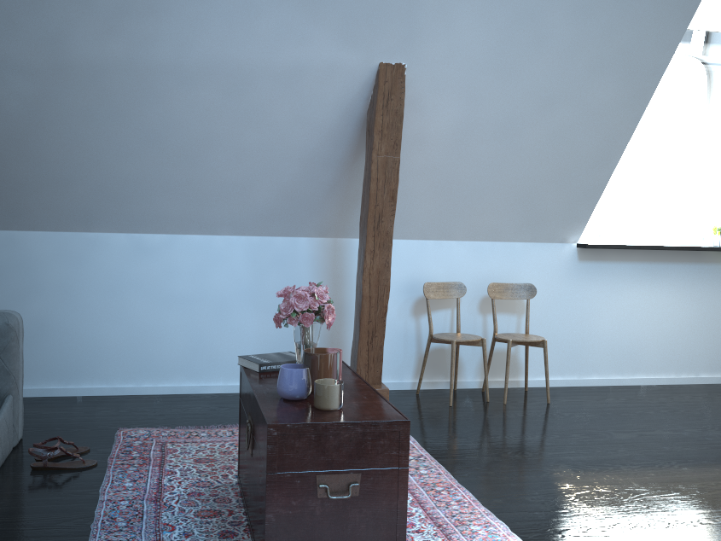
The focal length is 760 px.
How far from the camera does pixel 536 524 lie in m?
2.76

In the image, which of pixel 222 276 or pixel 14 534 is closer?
pixel 14 534

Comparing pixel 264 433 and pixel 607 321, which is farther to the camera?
pixel 607 321

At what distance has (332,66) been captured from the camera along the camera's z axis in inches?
149

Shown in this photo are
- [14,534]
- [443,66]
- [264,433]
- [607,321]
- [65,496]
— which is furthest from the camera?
[607,321]

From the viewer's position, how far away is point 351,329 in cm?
471

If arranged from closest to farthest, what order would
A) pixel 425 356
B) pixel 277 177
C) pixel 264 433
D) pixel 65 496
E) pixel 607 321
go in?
1. pixel 264 433
2. pixel 65 496
3. pixel 277 177
4. pixel 425 356
5. pixel 607 321

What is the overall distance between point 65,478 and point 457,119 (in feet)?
8.71

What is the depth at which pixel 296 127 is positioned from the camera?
4.02 meters

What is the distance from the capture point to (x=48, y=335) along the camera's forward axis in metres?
4.28

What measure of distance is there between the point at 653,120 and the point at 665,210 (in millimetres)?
2395

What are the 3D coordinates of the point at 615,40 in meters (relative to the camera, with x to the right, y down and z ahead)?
(1.32, -1.20, 3.97)

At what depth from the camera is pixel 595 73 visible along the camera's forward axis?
4.10 meters

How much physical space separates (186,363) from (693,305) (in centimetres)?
343

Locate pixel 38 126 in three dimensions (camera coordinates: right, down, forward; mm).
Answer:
(-1626, -727, 3755)

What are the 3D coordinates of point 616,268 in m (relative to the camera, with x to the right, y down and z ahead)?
(1.71, -0.02, 5.12)

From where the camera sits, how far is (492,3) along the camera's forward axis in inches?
146

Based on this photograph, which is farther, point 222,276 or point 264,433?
point 222,276

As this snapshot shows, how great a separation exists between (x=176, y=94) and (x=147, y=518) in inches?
82.1

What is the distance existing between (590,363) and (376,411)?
317 centimetres

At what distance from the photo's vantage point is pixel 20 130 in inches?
148

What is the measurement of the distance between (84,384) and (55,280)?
627mm

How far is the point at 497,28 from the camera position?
12.5 feet
